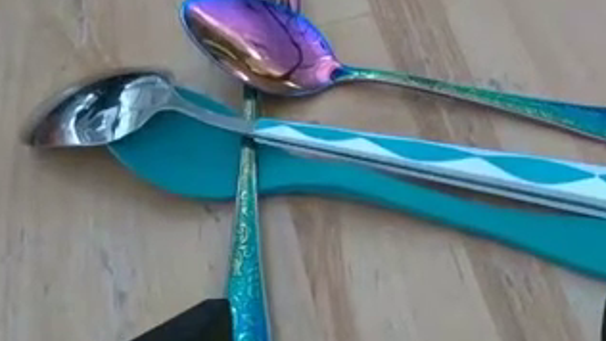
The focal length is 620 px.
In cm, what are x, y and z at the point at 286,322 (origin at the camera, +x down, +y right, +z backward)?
(4.4, -0.4, -17.6)

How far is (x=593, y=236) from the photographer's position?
0.173 m

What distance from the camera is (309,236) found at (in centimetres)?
18.9

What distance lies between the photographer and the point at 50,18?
25.1 cm

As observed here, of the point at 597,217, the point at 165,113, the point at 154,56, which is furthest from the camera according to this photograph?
the point at 154,56

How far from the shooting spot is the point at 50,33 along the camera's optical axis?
0.247 m

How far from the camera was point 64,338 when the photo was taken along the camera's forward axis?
0.183 meters

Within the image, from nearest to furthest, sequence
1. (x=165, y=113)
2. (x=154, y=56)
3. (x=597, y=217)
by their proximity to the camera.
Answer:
(x=597, y=217)
(x=165, y=113)
(x=154, y=56)

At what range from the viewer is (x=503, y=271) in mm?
175

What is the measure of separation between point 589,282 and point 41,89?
0.196 meters

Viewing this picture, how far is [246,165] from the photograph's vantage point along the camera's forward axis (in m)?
0.199

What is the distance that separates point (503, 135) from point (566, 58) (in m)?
0.040

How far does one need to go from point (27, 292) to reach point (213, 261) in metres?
0.057

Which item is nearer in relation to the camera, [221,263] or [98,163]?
[221,263]

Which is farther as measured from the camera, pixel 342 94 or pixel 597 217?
pixel 342 94

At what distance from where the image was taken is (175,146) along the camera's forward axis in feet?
0.674

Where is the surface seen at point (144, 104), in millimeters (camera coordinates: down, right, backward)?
(-21, -50, -205)

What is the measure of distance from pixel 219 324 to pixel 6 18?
8.02 inches

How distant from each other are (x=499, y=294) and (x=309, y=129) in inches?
3.03

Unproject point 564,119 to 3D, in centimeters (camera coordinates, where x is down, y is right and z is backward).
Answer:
(-1.6, 8.5, -19.5)

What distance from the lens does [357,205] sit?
19.2 cm

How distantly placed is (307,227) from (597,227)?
3.39 inches

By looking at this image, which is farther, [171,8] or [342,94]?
[171,8]
